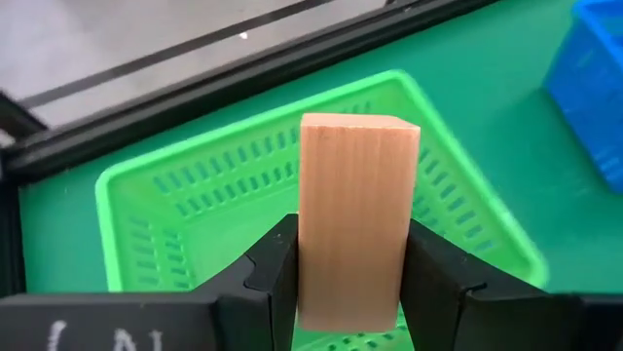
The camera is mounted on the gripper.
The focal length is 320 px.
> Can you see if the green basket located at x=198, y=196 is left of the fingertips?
Yes.
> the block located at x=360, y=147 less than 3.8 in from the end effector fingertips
Yes.
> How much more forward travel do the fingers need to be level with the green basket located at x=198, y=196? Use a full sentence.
For the fingertips to be even with the green basket located at x=198, y=196, the arm must advance 2.2 in.
